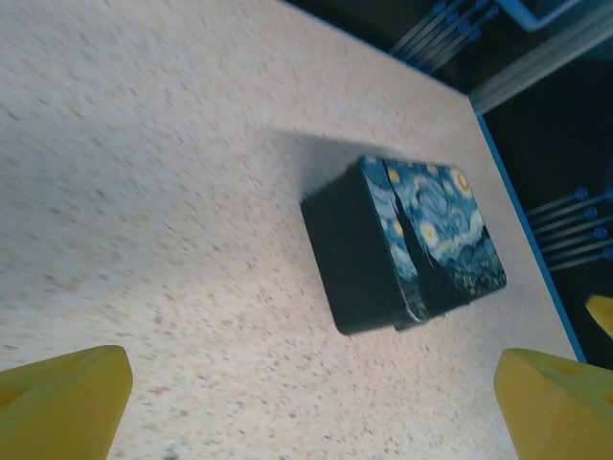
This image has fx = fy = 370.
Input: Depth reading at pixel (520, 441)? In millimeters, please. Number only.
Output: 84
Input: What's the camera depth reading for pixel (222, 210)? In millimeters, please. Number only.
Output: 276
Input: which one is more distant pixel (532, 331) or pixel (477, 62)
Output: pixel (477, 62)
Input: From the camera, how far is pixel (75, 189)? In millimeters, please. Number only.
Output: 216
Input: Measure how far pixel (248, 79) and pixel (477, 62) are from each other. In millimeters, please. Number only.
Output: 522
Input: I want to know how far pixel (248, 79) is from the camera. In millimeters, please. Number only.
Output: 348
